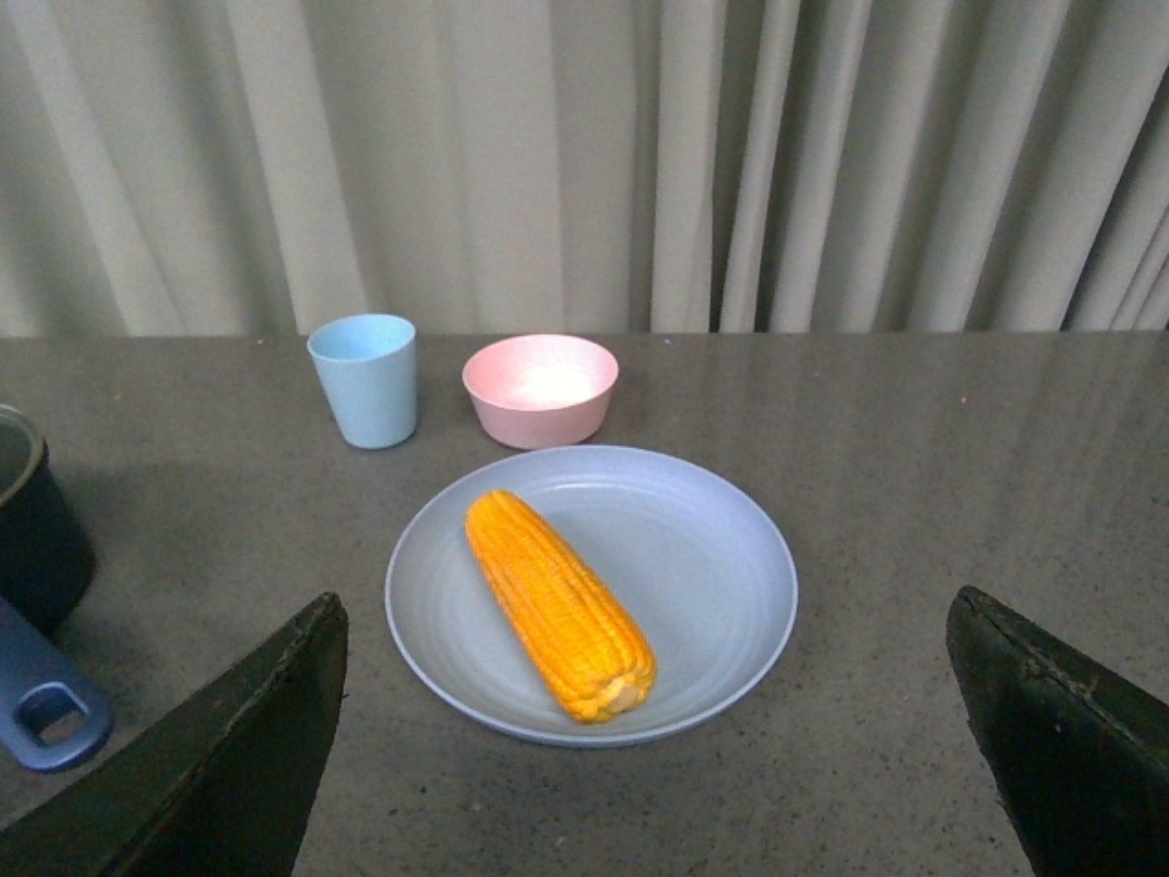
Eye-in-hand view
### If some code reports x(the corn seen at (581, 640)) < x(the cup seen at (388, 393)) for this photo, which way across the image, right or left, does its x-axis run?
left

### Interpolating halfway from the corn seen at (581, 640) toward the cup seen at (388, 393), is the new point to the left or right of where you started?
left

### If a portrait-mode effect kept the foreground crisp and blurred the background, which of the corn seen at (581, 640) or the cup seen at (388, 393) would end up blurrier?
the cup

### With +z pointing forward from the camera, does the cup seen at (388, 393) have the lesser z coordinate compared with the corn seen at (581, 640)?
no

